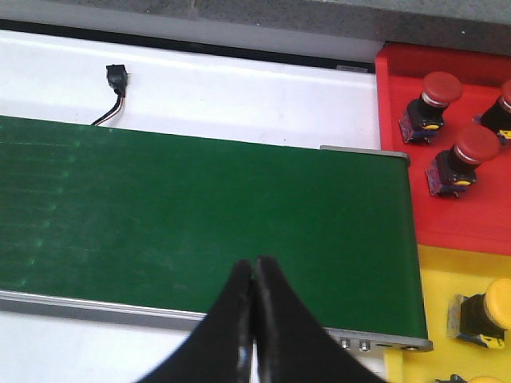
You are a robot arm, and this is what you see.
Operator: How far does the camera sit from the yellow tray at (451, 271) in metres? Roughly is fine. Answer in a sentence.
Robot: It's about 0.36 m away.
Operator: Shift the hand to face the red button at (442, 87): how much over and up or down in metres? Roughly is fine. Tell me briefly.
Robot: Just 0.17 m right and 0.02 m up.
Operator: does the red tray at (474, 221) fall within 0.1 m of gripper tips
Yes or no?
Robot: No.
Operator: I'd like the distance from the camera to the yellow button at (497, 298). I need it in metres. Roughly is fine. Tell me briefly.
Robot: Roughly 0.28 m.
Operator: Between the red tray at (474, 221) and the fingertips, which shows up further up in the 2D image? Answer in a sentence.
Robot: In the 2D image, the red tray at (474, 221) appears further up.
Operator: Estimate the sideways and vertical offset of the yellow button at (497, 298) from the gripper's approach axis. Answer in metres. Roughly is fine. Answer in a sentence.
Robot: It's 0.17 m right and 0.10 m down.
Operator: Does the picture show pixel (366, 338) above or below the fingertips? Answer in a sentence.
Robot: In the picture, pixel (366, 338) is below the fingertips.
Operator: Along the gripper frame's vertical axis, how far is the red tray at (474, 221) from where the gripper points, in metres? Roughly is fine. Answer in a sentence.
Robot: Shift 0.10 m down.
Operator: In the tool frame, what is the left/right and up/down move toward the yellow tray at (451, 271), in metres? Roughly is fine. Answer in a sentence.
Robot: Shift 0.17 m right and 0.13 m down.
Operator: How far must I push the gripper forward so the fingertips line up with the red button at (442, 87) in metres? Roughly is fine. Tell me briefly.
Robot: 0.28 m forward.
